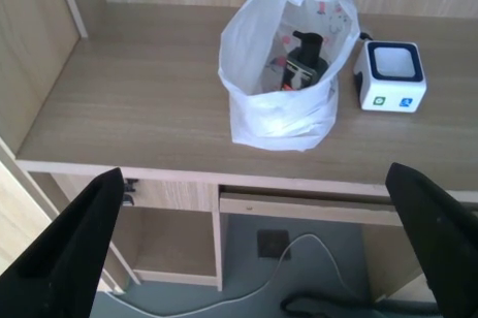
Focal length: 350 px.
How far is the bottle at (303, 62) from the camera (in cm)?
51.2
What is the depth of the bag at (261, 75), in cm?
49.1
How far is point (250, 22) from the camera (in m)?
0.566
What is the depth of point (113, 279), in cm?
98.2
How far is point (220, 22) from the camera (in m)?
0.729
